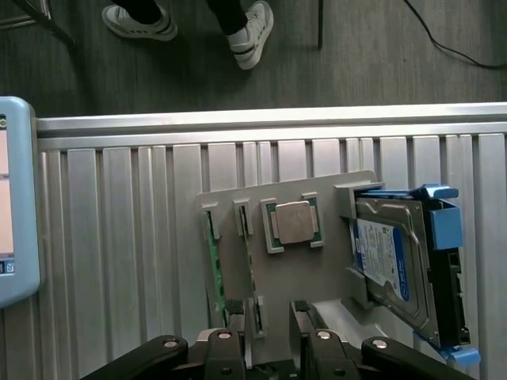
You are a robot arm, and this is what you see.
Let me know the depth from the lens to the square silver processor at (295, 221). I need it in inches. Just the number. 13.3
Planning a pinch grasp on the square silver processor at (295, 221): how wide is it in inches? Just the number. 1.6
